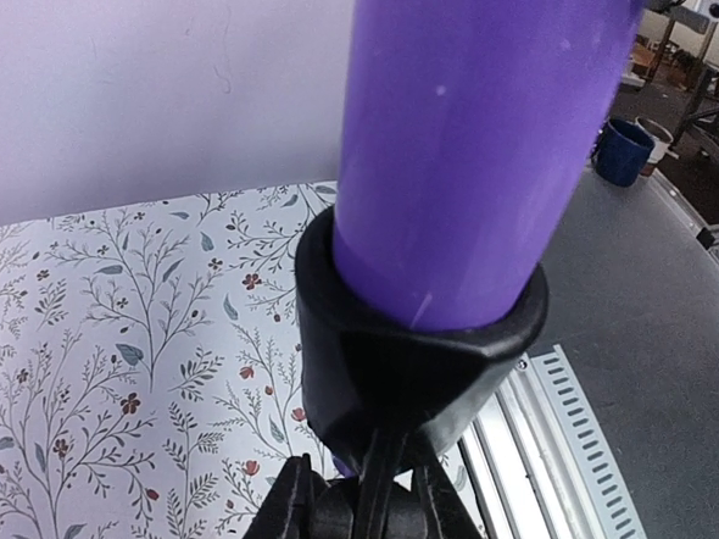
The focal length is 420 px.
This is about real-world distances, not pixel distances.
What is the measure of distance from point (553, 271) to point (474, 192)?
0.44m

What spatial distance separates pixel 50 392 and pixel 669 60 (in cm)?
565.9

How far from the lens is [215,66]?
411 millimetres

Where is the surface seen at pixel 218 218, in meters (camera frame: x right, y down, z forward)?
(-0.158, -0.056, 0.445)

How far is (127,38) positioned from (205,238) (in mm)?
244

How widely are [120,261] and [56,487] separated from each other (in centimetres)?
23.9

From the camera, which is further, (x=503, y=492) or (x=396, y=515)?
(x=503, y=492)

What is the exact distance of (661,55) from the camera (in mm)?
3492

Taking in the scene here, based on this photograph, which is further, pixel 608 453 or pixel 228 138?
pixel 228 138

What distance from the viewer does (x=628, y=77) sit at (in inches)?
35.04

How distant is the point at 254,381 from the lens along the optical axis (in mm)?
323

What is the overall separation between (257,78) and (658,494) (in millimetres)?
591

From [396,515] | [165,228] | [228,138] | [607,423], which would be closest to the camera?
[396,515]

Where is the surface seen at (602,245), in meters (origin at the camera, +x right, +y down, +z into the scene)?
(0.309, -0.030, 0.466)

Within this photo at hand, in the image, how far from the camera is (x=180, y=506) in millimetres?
247

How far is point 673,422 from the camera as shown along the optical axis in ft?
1.01

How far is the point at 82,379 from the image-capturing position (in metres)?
0.30

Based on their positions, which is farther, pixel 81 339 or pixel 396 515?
pixel 81 339

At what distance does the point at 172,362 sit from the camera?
0.33m

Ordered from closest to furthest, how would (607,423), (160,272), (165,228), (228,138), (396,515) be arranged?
(396,515), (607,423), (160,272), (165,228), (228,138)

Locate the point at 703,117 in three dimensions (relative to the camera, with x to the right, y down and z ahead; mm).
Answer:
(2762, -1208, 2379)

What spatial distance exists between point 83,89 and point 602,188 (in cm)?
72.1

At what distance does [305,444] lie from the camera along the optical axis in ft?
0.96
